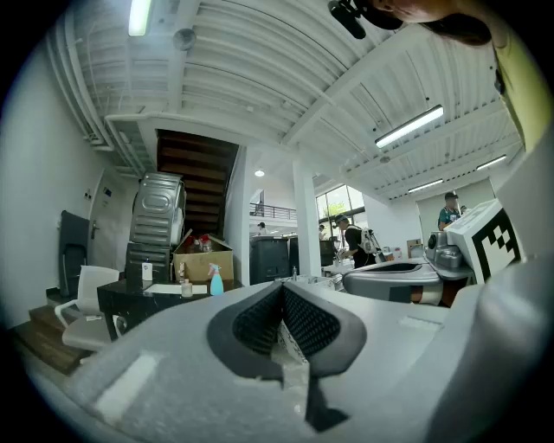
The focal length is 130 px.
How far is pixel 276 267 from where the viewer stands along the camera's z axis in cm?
173.2

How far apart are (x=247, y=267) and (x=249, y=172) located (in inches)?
49.82

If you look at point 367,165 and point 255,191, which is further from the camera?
point 255,191

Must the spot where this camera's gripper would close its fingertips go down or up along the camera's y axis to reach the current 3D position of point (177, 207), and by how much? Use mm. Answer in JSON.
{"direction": "up", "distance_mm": 201}

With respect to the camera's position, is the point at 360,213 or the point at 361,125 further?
the point at 360,213

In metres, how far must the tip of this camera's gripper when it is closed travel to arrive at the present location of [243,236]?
1.49

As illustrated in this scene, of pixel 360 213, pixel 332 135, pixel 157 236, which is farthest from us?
pixel 360 213

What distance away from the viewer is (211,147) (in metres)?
1.78

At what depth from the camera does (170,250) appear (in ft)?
3.70

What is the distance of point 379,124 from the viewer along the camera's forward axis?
57.12 inches

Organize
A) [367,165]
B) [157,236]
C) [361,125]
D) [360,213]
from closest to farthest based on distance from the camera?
[157,236] < [361,125] < [367,165] < [360,213]

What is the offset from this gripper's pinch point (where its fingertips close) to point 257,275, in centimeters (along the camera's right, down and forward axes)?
(-28.7, 69.0, 152.8)

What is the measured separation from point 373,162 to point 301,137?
5.550 feet

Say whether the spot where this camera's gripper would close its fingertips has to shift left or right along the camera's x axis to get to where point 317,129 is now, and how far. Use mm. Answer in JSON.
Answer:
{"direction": "right", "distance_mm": 597}

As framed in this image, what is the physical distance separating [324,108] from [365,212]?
5645 mm

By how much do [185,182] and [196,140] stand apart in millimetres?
793

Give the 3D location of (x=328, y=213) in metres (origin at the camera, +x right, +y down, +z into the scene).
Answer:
(2.708, -0.344, 6.840)

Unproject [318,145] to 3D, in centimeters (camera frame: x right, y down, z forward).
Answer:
(72.7, -133.5, 212.2)

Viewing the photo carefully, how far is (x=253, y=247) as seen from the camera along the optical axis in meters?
1.78

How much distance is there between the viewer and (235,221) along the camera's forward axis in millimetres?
1874

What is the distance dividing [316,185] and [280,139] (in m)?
5.07

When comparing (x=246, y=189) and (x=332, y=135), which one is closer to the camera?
(x=246, y=189)

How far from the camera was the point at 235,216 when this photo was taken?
194.1cm

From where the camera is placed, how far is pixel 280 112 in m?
1.49

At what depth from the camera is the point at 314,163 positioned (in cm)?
224.2

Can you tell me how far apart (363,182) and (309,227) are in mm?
2847

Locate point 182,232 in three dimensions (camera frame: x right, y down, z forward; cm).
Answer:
(-125.9, 16.7, 147.9)
